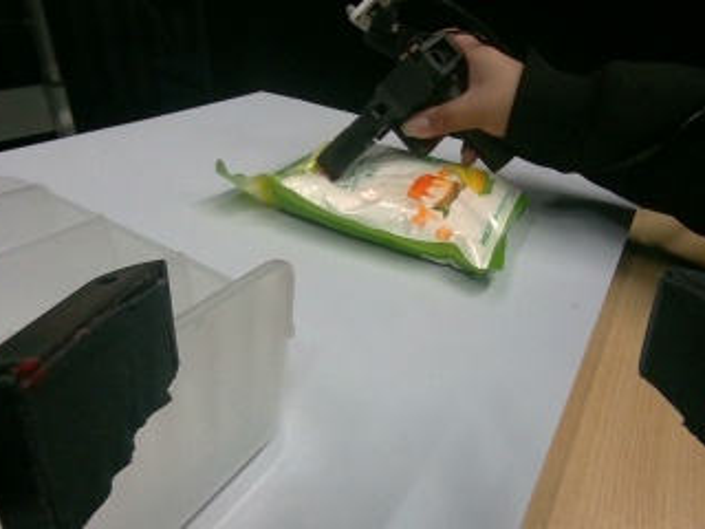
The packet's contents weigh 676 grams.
Say the depth of the packet at column 415, row 203. [centimetres] Digits only.
Answer: 33
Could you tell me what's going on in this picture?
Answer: A hand in a dark sleeve is holding a black device against a green and white packet on a white-topped table, with a clear plastic container nearby.
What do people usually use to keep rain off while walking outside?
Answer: An umbrella
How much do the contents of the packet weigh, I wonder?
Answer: The packet's contents weigh 676 grams.
Depth to pixel column 628, row 232, please. [centimetres] Digits only.
Answer: 38
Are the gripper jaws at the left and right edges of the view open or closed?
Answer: Open, wide apart
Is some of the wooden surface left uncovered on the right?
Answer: Yes, it is
